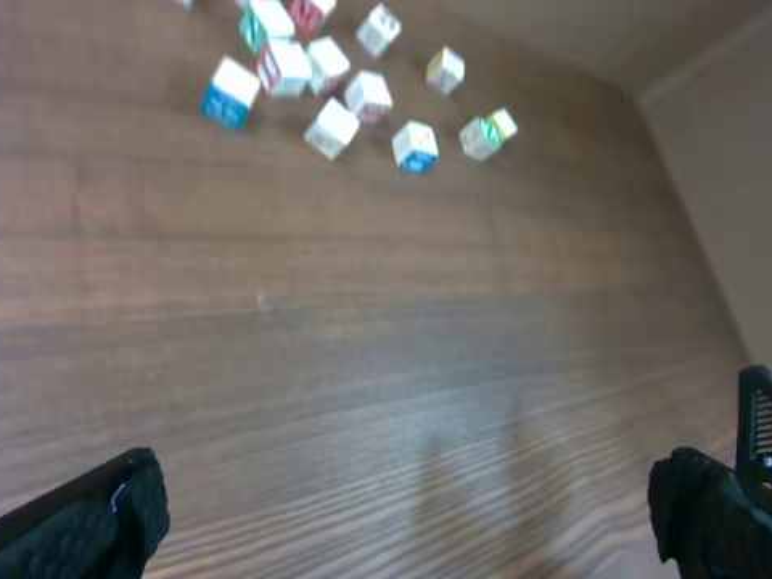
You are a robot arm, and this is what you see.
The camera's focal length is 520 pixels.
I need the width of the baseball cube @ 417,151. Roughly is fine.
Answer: 0.04 m
